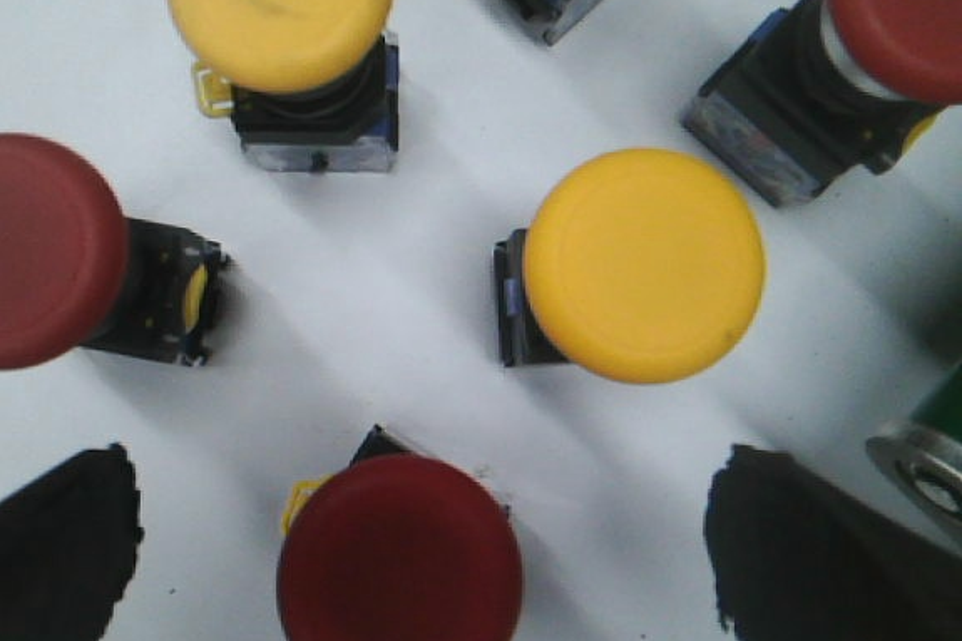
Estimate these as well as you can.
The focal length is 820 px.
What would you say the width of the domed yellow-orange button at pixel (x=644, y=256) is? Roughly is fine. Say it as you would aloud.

four centimetres

